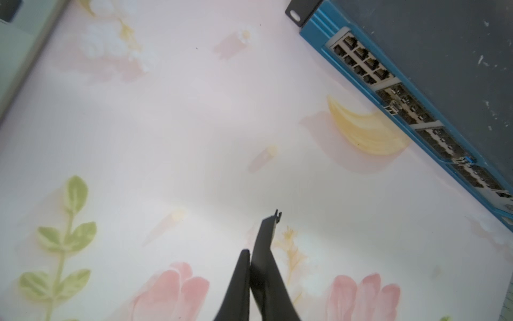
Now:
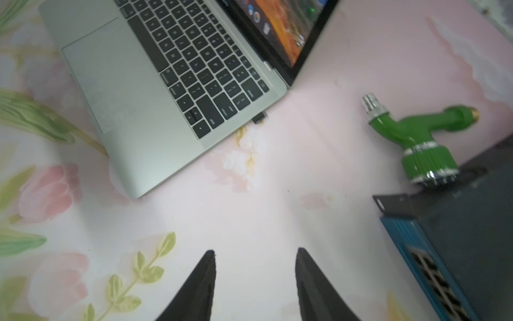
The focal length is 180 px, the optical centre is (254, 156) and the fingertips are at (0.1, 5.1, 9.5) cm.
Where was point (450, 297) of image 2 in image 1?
[370, 63]
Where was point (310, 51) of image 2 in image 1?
out of view
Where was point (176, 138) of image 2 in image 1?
out of view
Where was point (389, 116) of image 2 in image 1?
out of view
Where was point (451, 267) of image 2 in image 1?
[365, 27]
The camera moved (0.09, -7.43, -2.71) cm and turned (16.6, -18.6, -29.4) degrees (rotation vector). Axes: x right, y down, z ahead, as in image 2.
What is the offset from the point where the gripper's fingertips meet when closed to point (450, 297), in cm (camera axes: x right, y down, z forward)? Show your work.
Same point in image 1: (370, 63)
Lens distortion: small, but non-square pixels can throw off triangulation
Depth: about 15.2 cm
Right of the camera: about 16.6 cm
Down from the camera: about 11.1 cm
From the fingertips = (right, down, depth) - fingertips = (16.6, 11.1, 15.2) - (0.1, 5.1, 9.5) = (16.5, 6.0, 5.7) cm
Between the fingers? no
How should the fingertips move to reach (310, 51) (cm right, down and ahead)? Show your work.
Same point in image 1: out of view, so can't triangulate
Depth: about 17.3 cm
Right of the camera: about 5.4 cm
Down from the camera: about -9.4 cm
From the fingertips = (right, down, depth) - fingertips = (5.4, -9.4, 17.3) - (0.1, 5.1, 9.5) = (5.3, -14.5, 7.8) cm
Between the fingers? no
